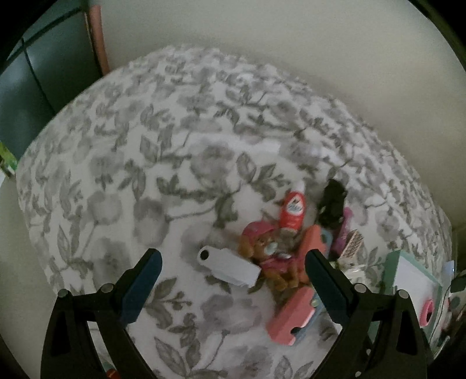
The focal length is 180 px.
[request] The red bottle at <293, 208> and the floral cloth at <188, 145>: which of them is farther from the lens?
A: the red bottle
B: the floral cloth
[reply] B
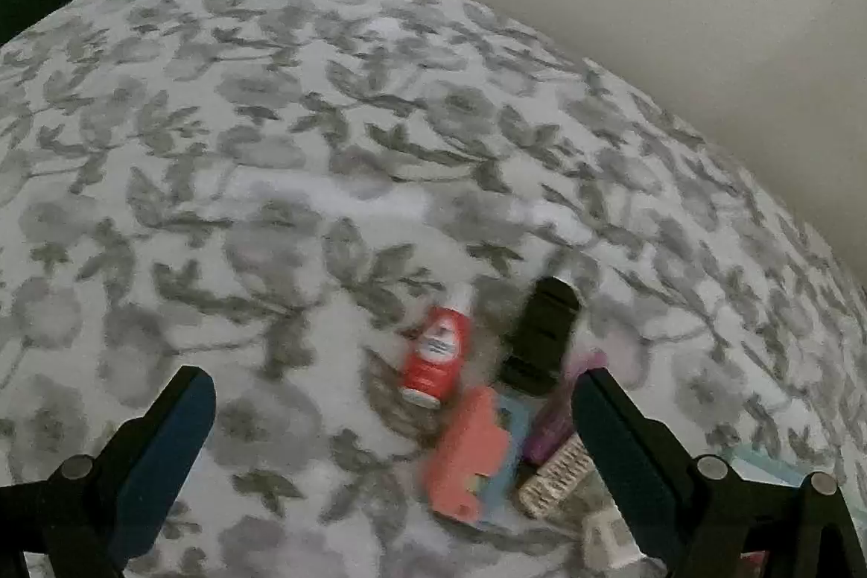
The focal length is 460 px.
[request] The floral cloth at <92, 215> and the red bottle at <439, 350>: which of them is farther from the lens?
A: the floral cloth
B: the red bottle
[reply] A
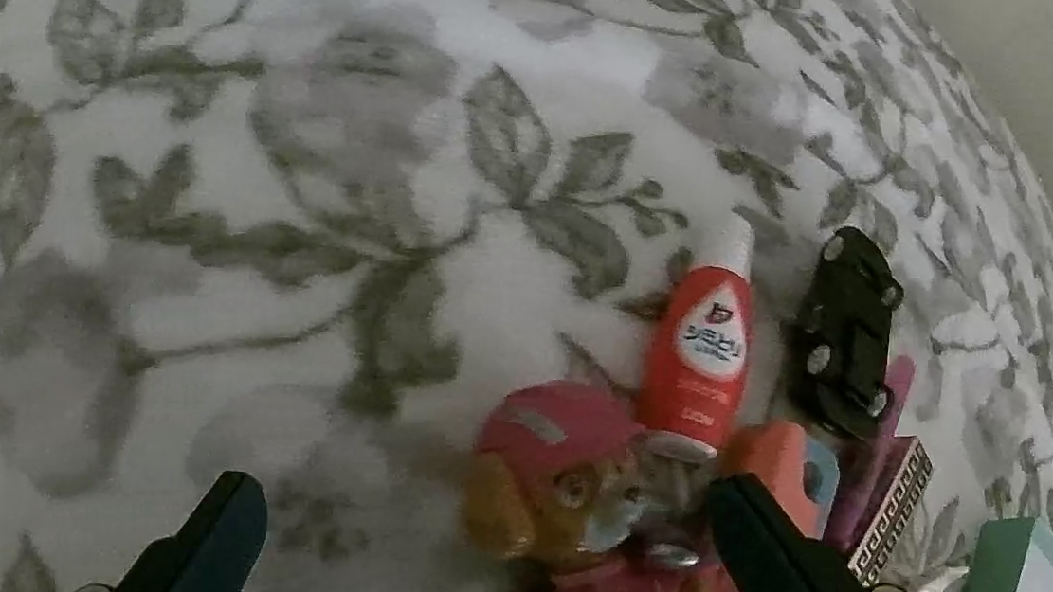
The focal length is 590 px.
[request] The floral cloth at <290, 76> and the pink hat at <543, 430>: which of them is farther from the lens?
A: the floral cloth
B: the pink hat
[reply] A
